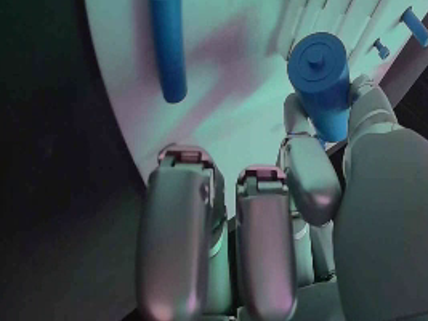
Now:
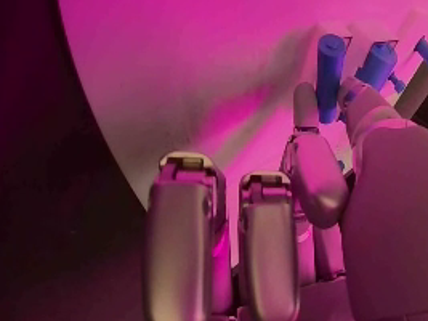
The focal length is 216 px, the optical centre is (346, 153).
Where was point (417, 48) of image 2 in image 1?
[404, 18]
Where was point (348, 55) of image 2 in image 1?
[334, 1]
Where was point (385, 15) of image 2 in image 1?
out of view
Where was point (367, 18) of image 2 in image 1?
out of view
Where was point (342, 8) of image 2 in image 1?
out of view
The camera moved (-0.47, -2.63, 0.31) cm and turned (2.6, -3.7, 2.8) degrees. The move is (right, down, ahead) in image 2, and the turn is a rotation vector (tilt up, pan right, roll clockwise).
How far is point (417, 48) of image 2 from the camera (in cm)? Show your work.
In image 1: (404, 18)
Lens distortion: too large to triangulate
Depth by eye ≈ 24.3 cm
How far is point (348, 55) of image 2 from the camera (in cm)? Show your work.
In image 1: (334, 1)
Lens distortion: too large to triangulate
Depth by eye ≈ 13.6 cm
